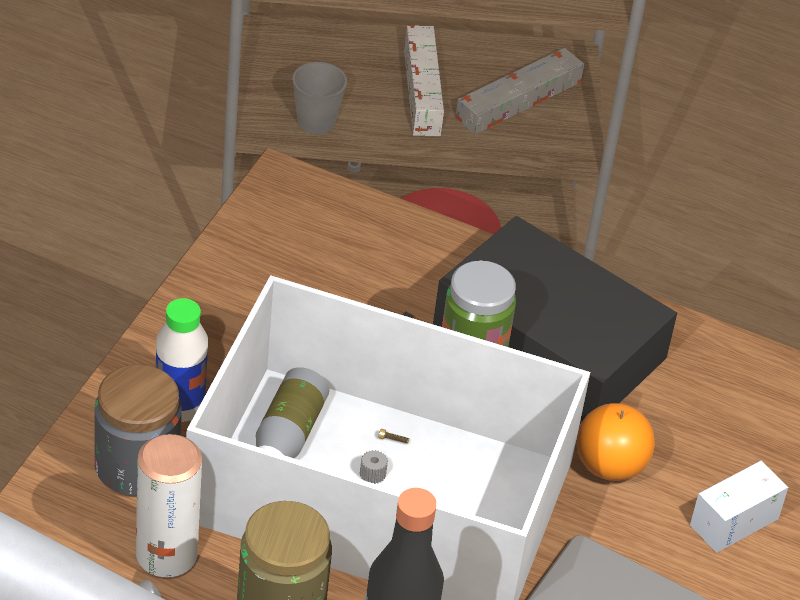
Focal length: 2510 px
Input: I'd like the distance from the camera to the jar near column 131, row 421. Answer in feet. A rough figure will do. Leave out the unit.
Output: 7
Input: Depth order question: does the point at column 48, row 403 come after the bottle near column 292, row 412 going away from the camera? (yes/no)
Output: Yes
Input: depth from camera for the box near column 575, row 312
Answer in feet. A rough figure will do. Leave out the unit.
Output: 8
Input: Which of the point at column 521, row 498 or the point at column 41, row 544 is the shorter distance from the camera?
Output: point at column 41, row 544
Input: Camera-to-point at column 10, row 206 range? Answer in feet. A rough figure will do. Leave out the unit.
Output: 12
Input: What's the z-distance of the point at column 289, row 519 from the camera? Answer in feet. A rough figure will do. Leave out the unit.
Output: 7
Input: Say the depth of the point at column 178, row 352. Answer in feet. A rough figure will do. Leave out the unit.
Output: 7
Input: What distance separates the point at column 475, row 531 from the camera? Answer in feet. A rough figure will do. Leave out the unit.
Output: 7
